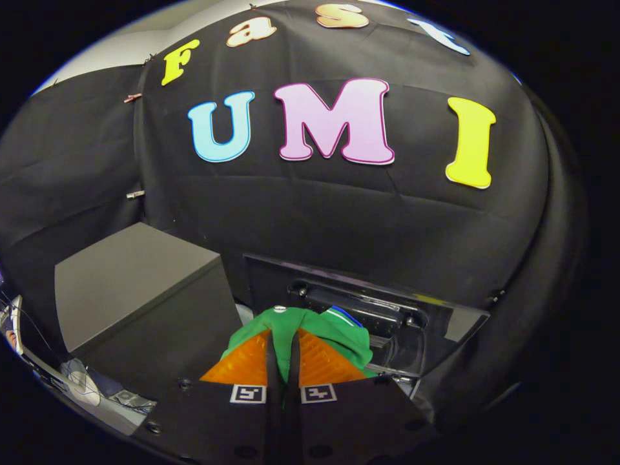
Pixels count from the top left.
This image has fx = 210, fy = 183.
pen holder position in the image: not in this picture
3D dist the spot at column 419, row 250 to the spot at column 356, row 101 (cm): 56.6
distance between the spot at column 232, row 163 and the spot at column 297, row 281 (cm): 63.9
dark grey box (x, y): column 139, row 290
